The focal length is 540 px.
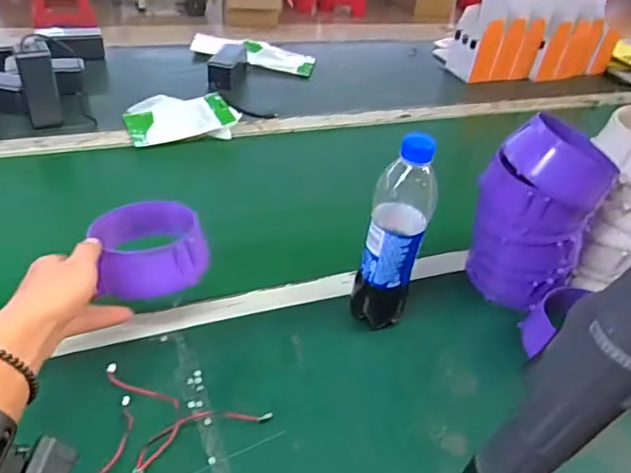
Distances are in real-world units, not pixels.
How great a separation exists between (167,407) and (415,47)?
1.201m

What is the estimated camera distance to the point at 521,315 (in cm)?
68.5

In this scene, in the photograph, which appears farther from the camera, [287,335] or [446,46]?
[446,46]

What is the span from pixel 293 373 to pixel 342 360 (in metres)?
0.056

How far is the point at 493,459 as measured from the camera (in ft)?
0.920

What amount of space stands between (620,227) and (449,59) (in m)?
0.797

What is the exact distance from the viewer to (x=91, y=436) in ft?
1.578

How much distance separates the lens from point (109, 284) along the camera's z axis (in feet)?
1.807

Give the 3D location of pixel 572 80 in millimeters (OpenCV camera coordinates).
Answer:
(678, -412, 1430)

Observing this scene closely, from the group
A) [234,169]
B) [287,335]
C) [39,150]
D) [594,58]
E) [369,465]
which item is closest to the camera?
[369,465]

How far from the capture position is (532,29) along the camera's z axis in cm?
120.7

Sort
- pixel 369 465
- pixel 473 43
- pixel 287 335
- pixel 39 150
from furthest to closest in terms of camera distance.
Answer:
pixel 473 43, pixel 39 150, pixel 287 335, pixel 369 465

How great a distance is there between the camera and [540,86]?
1400mm

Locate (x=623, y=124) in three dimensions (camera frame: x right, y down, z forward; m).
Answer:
(0.356, -0.130, 0.625)

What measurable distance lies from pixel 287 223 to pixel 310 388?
58.1 centimetres

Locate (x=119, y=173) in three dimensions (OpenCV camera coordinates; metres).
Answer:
(-0.332, -0.108, 0.918)

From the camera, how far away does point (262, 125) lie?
39.17 inches

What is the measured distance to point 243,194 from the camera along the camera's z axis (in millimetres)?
1084

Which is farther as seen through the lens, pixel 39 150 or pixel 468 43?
pixel 468 43

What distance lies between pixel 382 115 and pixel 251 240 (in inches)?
14.39

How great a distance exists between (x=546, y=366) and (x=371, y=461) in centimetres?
31.4

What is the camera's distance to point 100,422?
0.493 m

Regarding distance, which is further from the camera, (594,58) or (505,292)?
(594,58)
